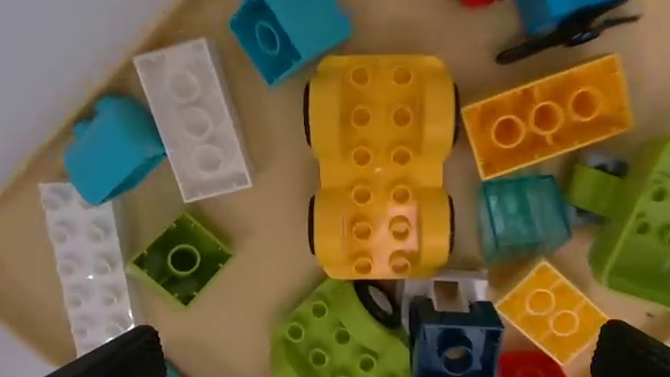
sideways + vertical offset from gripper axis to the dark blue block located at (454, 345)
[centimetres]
The gripper should go 2.9 centimeters right and 6.2 centimeters down.

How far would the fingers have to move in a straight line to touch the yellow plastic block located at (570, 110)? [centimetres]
It's 13.6 centimeters.

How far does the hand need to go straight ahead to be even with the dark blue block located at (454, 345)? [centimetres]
Approximately 6.1 centimeters.

